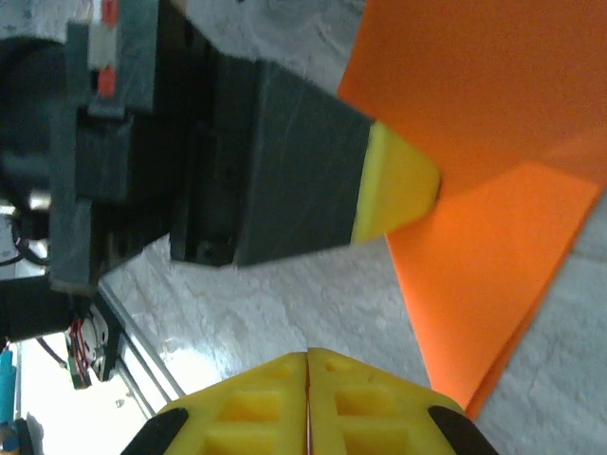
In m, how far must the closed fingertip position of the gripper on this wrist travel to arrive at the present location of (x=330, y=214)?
0.04

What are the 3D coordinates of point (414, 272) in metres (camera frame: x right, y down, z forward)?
(0.041, 0.016, 0.136)

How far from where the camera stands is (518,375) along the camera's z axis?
0.378 ft

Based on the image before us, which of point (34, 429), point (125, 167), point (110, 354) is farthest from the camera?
point (34, 429)

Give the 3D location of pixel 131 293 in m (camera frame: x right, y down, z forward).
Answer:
(-0.147, 0.055, 0.312)

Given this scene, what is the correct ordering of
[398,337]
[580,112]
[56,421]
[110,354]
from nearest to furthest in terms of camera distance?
1. [580,112]
2. [398,337]
3. [110,354]
4. [56,421]

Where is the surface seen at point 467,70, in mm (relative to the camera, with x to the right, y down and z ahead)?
(53, -52, 120)

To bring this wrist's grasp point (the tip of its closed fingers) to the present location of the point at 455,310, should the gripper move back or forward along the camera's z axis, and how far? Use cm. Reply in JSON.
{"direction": "forward", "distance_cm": 3.4}

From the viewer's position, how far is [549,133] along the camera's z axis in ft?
0.35

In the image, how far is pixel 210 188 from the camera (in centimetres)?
11.1

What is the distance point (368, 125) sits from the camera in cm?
10.0

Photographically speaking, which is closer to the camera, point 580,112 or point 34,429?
point 580,112

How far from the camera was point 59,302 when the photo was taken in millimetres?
367

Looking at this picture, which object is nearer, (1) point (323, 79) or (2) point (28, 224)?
(2) point (28, 224)

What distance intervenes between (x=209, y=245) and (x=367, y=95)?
0.09m

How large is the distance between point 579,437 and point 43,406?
2.218ft

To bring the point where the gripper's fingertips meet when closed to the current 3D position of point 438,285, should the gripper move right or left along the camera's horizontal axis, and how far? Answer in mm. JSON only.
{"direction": "right", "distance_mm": 46}

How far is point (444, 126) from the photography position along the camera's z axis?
12.6cm

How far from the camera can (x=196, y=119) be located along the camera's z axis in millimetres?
102

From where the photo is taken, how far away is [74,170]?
0.08 m

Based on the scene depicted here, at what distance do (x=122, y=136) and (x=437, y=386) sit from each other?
128mm

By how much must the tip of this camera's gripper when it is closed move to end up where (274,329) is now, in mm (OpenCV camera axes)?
(-17, 17, 98)

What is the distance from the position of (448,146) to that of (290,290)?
0.322 ft

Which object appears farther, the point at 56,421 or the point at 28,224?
the point at 56,421

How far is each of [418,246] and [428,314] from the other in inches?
0.97

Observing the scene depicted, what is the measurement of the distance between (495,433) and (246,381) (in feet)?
0.31

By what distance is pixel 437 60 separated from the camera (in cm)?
12.7
